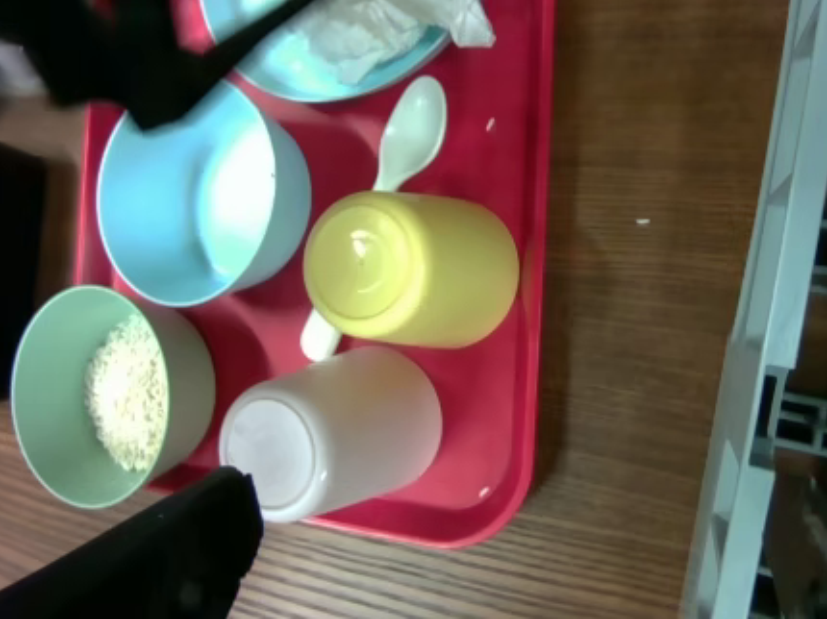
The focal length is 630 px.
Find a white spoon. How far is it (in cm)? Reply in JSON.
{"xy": [410, 141], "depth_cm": 31.2}
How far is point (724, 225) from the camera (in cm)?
27.6
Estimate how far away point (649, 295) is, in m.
0.28
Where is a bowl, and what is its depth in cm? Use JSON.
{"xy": [74, 466], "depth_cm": 35.6}
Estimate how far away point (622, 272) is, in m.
0.29
